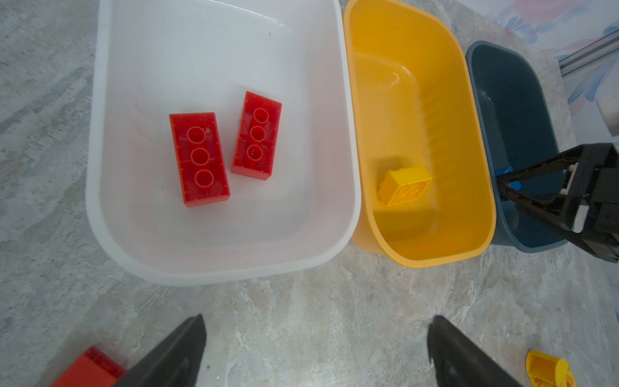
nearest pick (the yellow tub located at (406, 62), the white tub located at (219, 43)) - The white tub
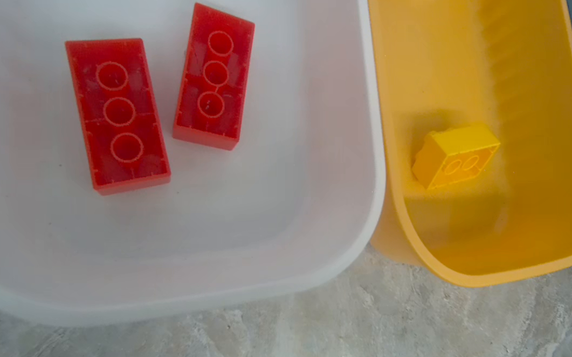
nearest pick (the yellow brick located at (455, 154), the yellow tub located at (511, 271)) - The yellow tub
